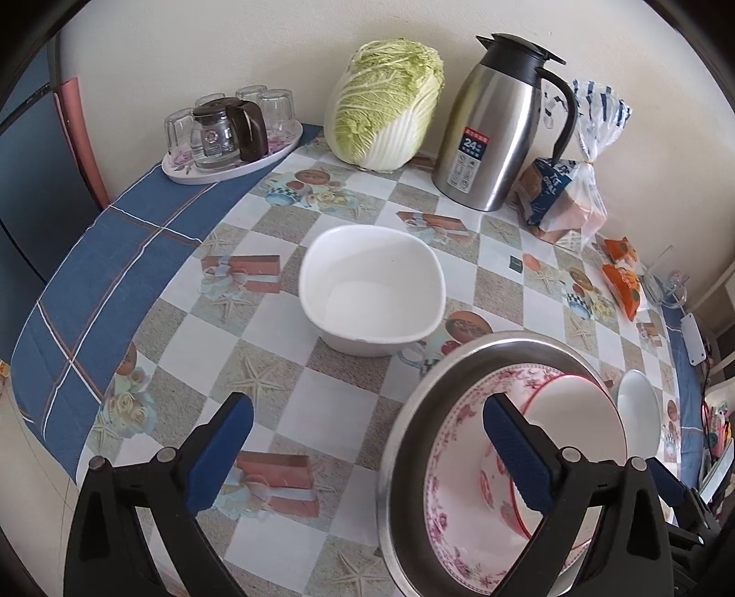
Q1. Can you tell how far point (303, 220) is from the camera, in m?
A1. Estimated at 0.322 m.

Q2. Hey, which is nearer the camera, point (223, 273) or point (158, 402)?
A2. Point (158, 402) is closer to the camera.

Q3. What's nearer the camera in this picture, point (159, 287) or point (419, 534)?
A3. Point (419, 534) is in front.

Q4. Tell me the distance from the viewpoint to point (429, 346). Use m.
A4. 0.256 m from the camera.

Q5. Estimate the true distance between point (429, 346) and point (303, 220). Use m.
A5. Best guess: 0.207 m.

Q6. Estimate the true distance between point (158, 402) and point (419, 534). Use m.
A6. That's roughly 0.233 m.

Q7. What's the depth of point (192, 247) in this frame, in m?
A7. 0.283 m, roughly.

